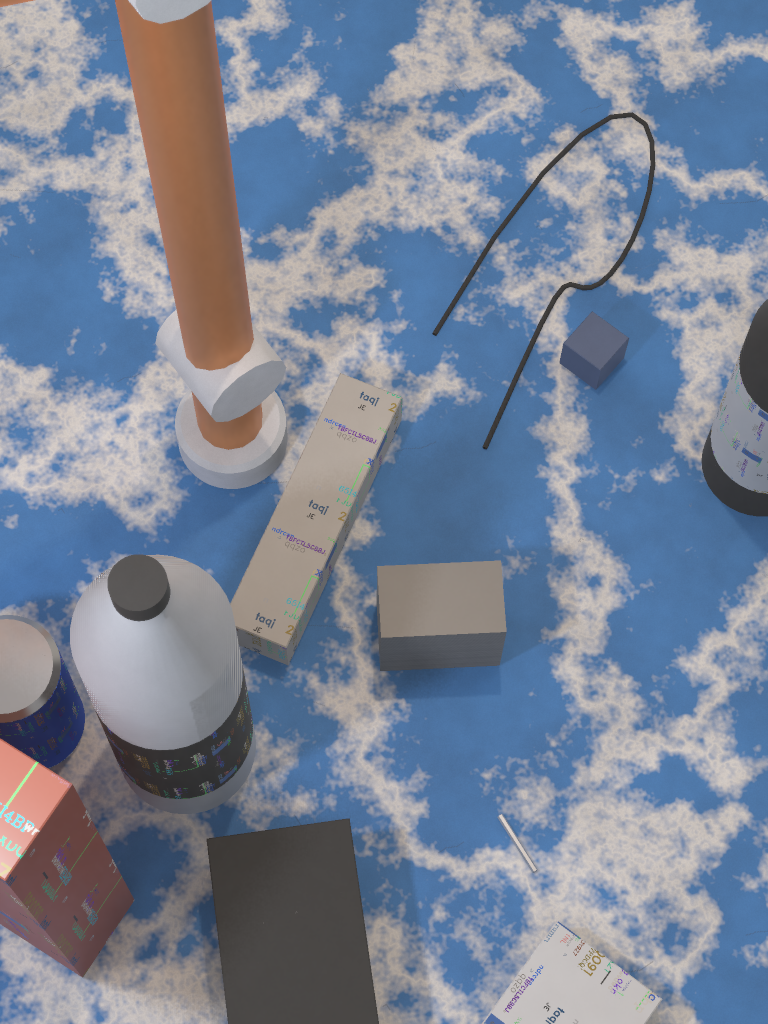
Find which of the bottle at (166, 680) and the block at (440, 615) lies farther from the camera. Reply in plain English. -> Of the bottle at (166, 680) and the block at (440, 615), the more remote from the camera is the block.
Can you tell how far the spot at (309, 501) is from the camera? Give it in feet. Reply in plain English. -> From where the picture was taken, the spot at (309, 501) is about 4.4 feet away.
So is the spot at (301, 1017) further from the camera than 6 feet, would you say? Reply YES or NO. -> NO
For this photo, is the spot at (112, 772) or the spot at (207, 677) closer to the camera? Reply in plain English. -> Of the two, the spot at (112, 772) and the spot at (207, 677), the one nearest the camera is the spot at (207, 677).
